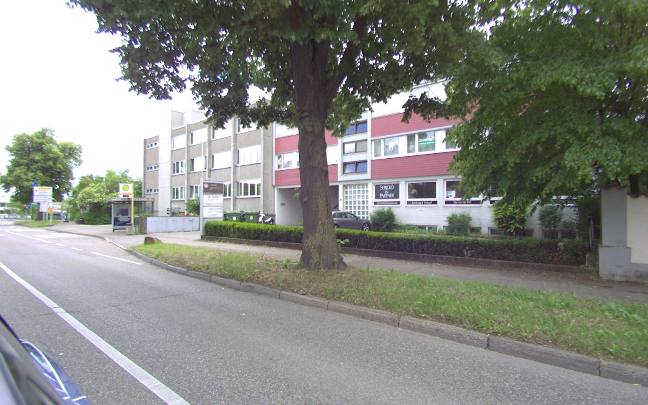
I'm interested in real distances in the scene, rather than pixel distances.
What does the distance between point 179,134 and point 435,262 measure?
4130 centimetres

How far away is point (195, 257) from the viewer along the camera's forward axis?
10.1 m

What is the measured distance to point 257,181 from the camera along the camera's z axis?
32.7 m

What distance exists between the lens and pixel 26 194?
50187 mm

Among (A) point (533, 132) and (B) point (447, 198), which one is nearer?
(A) point (533, 132)

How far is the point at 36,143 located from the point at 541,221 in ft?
211

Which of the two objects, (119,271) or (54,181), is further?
(54,181)

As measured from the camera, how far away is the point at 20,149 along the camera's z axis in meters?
51.4

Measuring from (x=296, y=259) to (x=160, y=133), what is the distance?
43205mm

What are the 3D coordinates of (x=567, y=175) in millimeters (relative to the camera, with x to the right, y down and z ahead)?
(5456, -558, 7386)

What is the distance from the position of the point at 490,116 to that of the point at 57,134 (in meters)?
66.1

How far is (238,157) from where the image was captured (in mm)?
35386

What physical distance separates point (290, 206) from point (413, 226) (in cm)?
1413

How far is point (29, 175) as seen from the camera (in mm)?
49346

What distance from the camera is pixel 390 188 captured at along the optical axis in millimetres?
24228

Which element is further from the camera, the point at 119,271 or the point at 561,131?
the point at 119,271

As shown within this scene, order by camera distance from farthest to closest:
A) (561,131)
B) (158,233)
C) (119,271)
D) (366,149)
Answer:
(366,149), (158,233), (119,271), (561,131)

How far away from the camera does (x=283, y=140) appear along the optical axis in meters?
31.4

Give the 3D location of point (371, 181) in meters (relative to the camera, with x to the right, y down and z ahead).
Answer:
(3.94, -1.43, 25.15)

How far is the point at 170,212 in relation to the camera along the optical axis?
44276mm

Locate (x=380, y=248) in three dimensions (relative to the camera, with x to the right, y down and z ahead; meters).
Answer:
(1.98, 1.48, 10.89)

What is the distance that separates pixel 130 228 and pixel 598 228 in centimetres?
2393

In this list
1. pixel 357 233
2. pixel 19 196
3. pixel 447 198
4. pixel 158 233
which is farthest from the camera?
pixel 19 196
